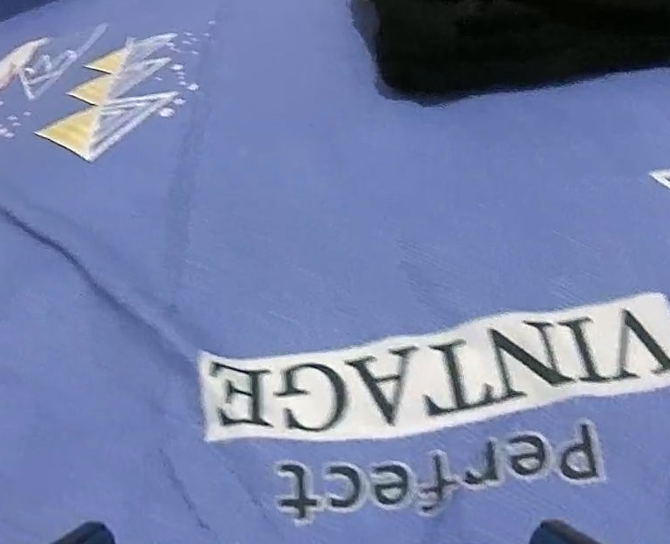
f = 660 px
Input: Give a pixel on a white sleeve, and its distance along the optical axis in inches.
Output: The camera can't see the white sleeve from here.
